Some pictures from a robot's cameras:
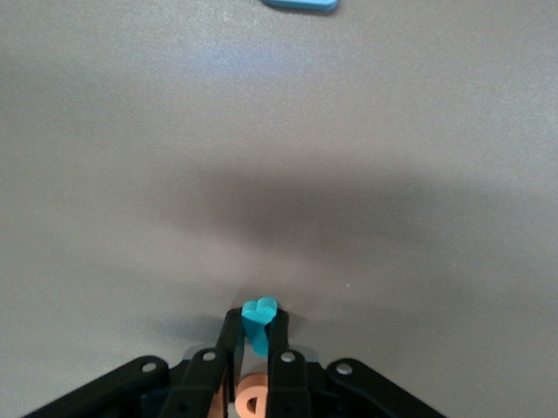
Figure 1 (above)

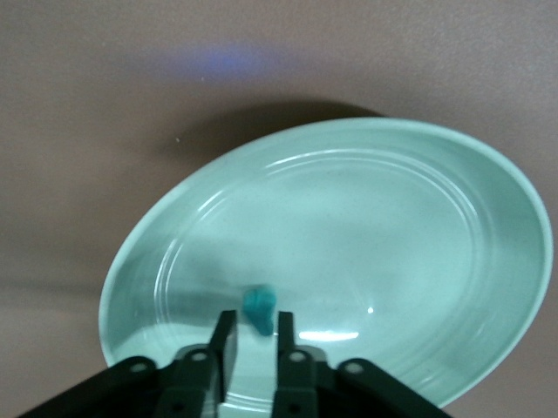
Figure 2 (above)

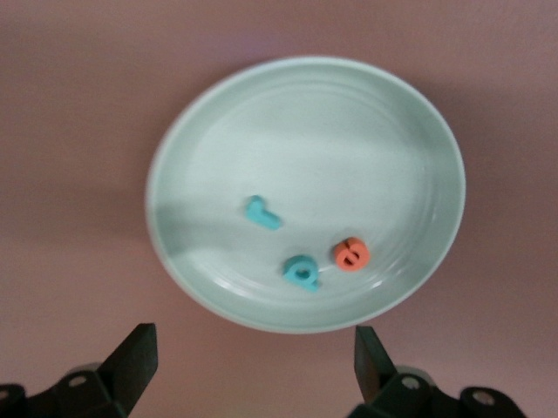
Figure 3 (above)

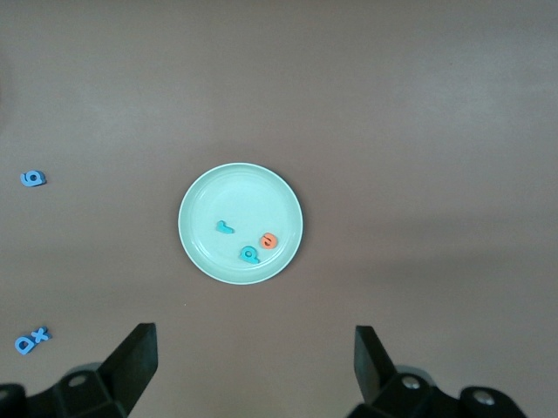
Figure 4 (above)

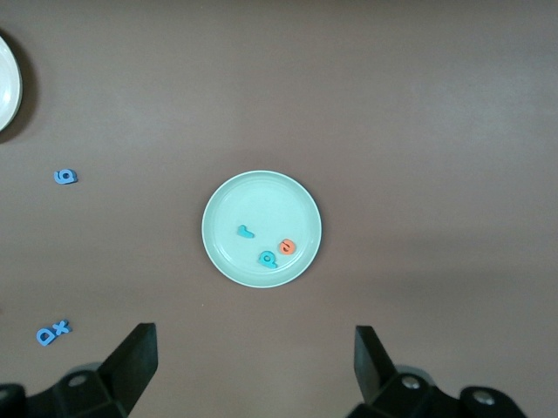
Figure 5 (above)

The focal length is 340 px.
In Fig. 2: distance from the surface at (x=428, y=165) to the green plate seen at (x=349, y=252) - 2 inches.
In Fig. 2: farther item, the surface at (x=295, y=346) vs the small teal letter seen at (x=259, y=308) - The small teal letter seen at (x=259, y=308).
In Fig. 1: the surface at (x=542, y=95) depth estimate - 5 inches.
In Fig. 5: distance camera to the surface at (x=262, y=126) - 22 inches.
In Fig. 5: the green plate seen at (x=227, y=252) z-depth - 23 inches.
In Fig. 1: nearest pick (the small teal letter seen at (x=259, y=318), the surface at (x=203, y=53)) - The surface at (x=203, y=53).
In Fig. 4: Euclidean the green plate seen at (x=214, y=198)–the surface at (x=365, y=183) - 10 inches.
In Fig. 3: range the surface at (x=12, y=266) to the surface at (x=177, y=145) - 7 inches.
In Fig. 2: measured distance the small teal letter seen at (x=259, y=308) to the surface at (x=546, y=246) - 5 inches.
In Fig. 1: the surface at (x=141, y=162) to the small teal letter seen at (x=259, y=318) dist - 3 inches.
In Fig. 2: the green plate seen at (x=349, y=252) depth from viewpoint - 6 inches.
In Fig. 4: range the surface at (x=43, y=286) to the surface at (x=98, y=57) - 16 inches.
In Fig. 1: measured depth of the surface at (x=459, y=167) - 5 inches.
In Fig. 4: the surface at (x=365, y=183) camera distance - 22 inches.
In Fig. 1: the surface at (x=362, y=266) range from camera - 6 inches.
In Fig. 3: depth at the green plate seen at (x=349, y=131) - 8 inches.
